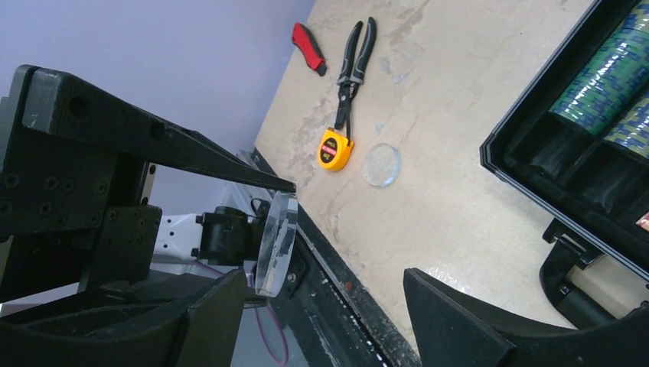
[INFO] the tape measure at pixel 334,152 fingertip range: 35.8 centimeters
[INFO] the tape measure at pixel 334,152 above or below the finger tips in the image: above
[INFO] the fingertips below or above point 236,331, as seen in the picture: above
